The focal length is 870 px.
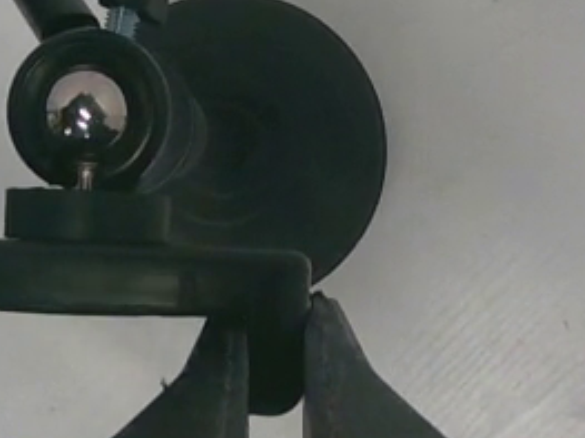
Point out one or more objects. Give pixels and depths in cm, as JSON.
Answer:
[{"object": "black phone stand", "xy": [281, 127], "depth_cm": 30.7}, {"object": "cradle bar", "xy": [63, 281], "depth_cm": 13.6}]

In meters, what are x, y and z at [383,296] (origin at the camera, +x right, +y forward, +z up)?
(0.033, 0.312, -0.028)

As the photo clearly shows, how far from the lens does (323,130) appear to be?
1.001 ft

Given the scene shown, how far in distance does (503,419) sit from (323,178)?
0.107 m

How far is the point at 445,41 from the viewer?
1.013 feet

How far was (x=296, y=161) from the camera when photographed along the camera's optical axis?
307 mm

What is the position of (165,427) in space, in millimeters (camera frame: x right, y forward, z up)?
(-13, 92, -22)

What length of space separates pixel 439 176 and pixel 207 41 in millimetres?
96

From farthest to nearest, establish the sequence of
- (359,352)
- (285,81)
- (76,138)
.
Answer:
(285,81)
(76,138)
(359,352)

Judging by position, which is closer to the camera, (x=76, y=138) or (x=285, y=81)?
(x=76, y=138)

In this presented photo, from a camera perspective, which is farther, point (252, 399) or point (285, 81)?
point (285, 81)

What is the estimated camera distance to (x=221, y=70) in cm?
30.9

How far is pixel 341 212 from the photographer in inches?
12.08

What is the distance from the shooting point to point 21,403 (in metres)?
0.327

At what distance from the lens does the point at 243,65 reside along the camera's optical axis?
308 millimetres

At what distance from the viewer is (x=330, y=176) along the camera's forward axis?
1.003ft

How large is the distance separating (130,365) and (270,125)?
0.103 metres

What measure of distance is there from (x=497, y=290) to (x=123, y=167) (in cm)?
19.4
